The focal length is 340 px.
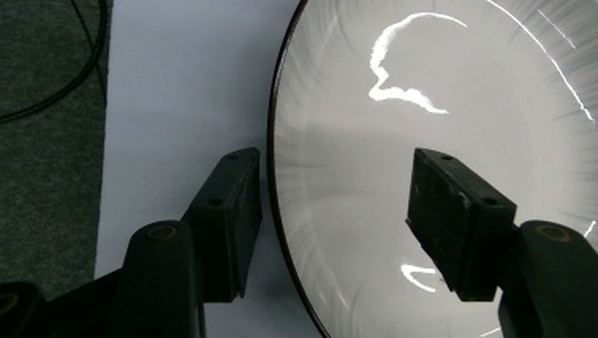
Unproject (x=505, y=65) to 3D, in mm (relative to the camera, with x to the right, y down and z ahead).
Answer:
(96, -48, 155)

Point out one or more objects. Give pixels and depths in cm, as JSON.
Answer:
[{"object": "plate", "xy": [469, 89], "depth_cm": 14.9}]

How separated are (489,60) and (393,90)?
0.180 feet

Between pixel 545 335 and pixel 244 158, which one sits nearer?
pixel 545 335

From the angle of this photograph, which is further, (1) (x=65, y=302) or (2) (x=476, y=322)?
(2) (x=476, y=322)

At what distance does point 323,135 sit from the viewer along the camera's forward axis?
0.409ft

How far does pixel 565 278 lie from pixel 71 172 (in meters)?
0.765

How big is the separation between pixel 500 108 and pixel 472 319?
0.315ft

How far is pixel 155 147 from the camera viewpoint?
111mm

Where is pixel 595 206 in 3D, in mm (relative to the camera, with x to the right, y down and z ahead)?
(143, 18, 158)

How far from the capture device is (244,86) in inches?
4.76

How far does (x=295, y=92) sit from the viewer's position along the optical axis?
0.392ft

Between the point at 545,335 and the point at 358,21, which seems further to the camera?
the point at 358,21

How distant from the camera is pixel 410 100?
0.138 meters

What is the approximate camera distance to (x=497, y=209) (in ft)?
0.235

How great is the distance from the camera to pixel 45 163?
648 millimetres

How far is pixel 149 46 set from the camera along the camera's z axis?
0.112 meters

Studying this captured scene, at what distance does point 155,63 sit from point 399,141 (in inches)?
3.61
